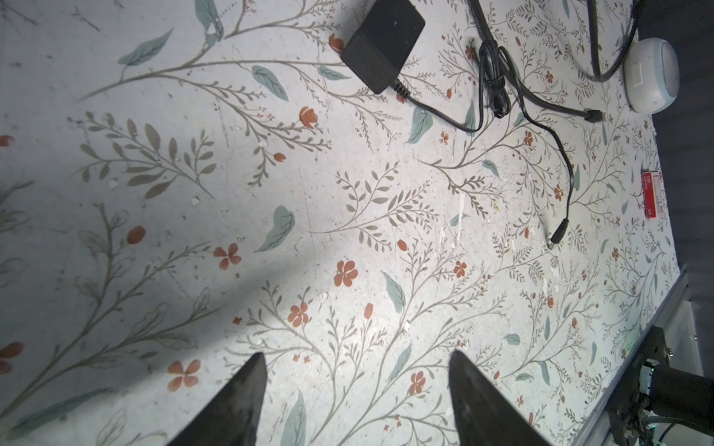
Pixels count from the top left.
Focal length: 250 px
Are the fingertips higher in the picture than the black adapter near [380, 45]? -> no
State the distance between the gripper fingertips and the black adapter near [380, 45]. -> 16.1 centimetres
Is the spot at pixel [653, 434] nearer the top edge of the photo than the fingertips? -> no
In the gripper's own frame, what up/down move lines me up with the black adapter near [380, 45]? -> 11.0 centimetres up
